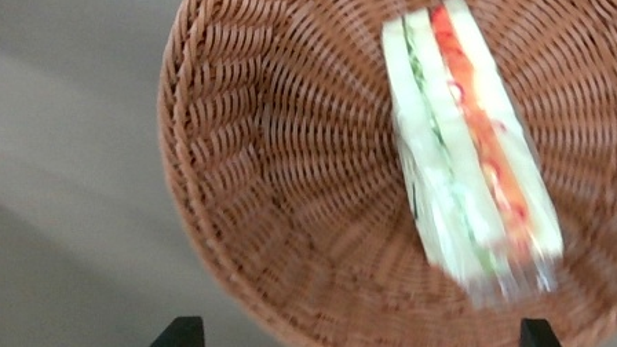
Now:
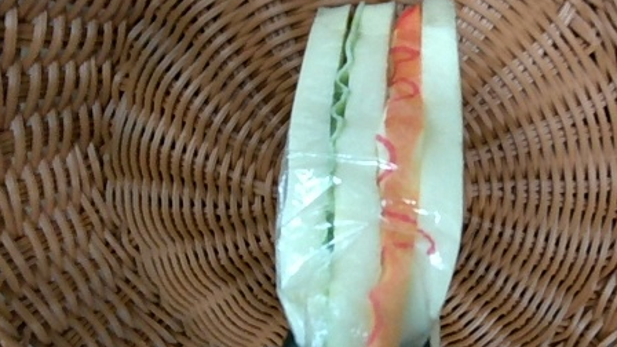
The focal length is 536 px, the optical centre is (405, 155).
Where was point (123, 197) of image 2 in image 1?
[276, 176]
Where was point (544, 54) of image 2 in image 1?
[538, 8]
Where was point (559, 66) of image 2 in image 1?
[551, 14]
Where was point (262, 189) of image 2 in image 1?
[373, 144]
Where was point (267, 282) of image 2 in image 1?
[387, 212]
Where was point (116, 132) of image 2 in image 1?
[265, 131]
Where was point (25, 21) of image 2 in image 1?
[212, 66]
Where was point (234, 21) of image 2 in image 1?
[332, 36]
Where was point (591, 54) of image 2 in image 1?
[570, 1]
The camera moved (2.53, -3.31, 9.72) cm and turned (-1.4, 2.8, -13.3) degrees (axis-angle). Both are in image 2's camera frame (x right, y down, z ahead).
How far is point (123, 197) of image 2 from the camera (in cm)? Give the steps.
In image 1: (276, 176)
Lens distortion: small
Corrected for the turn = (276, 176) rotated by (1.4, -2.8, 13.3) degrees = (248, 130)
Shift in x = 248 - 123 = 125 px
Pixels from centre = 248 - 405 = -157 px
Depth = (focal length × move right - pixels from centre × move ahead) / shift = (536 × 2.53 - (-157) × 9.72) / 125 = (1356.08 - (-1526.04)) / 125 = 2882.12 / 125 = 23.1 cm
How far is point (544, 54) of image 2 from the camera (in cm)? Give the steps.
In image 1: (538, 8)
Lens distortion: small
Corrected for the turn = (538, 8) rotated by (1.4, -2.8, 13.3) degrees = (543, 27)
Shift in y = 27 - 54 = -27 px
Pixels from centre = 27 - 155 = -128 px
Depth = (focal length × move down - pixels from centre × move ahead) / shift = (536 × (-3.31) - (-128) × 9.72) / (-27) = (-1774.16 - (-1244.16)) / (-27) = -530 / (-27) = 19.6 cm
